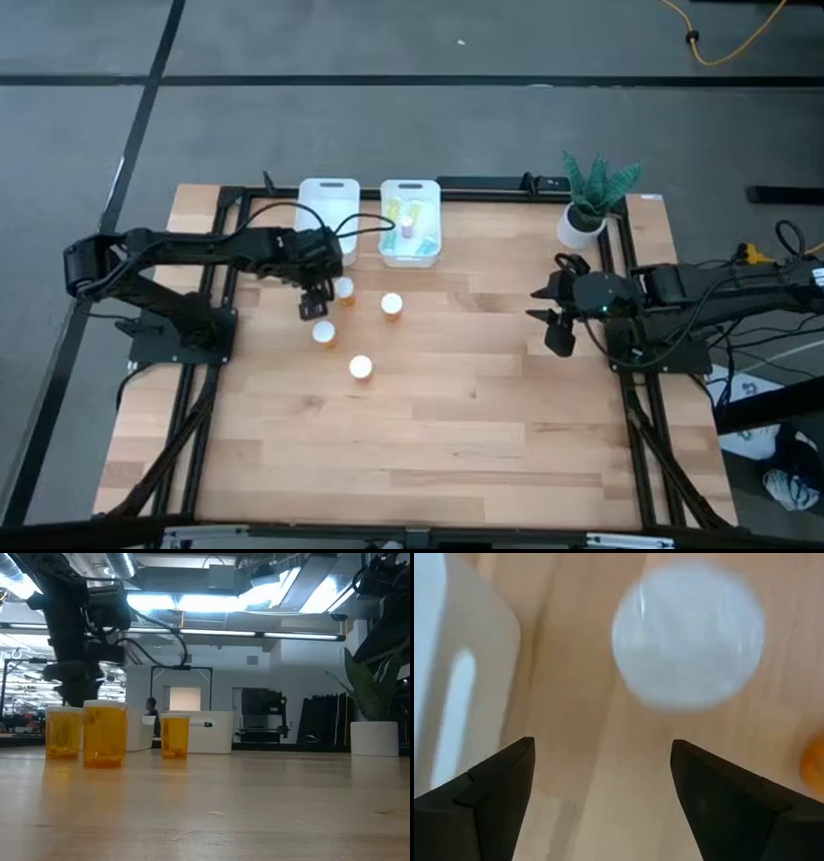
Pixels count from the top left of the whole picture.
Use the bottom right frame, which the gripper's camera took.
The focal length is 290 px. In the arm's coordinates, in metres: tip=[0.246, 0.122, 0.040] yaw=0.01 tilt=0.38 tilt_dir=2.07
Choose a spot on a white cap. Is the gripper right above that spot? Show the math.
White cap: pixel (688, 634)
Spot straight below the gripper: (613, 737)
Gap right in the picture ≈ 0.026 m
Gap up in the picture ≈ 0.040 m
Picture right, in the arm's axes = (cos(yaw), sin(yaw)) = (cos(0.01), sin(0.01)) = (1.000, 0.010)
Picture up, in the arm's axes = (-sin(yaw), cos(yaw)) = (-0.010, 1.000)
Move = gap right × picture right + gap up × picture up = 0.026 × (1.000, 0.010) + 0.040 × (-0.010, 1.000) = (0.026, 0.040) m
New position = tip + move = (0.246, 0.122) + (0.026, 0.040) = (0.272, 0.162) m
Distance to move = √(0.026² + 0.040²) = 0.048 m
Lined up (within 0.02 m)? 0.048 ≥ 0.02, so no
